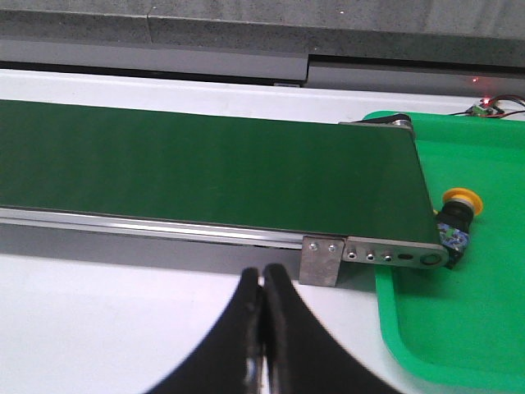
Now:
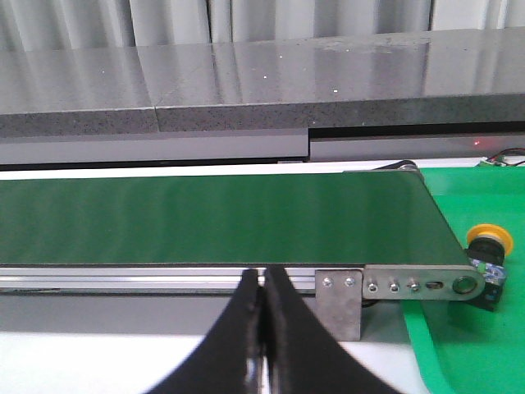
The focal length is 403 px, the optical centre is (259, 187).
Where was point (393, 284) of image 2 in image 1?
[370, 254]
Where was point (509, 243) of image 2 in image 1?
[479, 207]
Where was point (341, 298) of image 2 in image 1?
[323, 258]
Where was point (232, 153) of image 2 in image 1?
[228, 71]
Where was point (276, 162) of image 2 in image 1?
[272, 84]
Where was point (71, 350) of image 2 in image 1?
[81, 279]
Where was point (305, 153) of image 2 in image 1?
[303, 78]
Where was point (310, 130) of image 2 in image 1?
[311, 55]
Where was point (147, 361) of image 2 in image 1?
[149, 294]
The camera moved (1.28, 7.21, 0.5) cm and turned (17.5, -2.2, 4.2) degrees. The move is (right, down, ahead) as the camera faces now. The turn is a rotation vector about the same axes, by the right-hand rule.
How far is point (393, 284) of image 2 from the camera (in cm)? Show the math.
Match in image 1: (370, 254)
Lens distortion: small
Corrected for the turn = (370, 254) rotated by (-17.5, 2.2, -4.2) degrees = (409, 383)
Shift in y = 383 - 284 = 99 px
Pixels from centre = 383 - 187 = 196 px
Depth = (focal length * move down - pixels from centre * move ahead) / shift = (403 * 7.21 - 196 * 0.5) / 99 = (2905.63 - 98) / 99 = 2807.63 / 99 = 28.4 cm
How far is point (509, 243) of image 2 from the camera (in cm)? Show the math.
Match in image 1: (479, 207)
Lens distortion: small
Corrected for the turn = (479, 207) rotated by (-17.5, 2.2, -4.2) degrees = (519, 320)
Shift in y = 320 - 243 = 77 px
Pixels from centre = 320 - 187 = 133 px
Depth = (focal length * move down - pixels from centre * move ahead) / shift = (403 * 7.21 - 133 * 0.5) / 77 = (2905.63 - 66.5) / 77 = 2839.13 / 77 = 36.9 cm
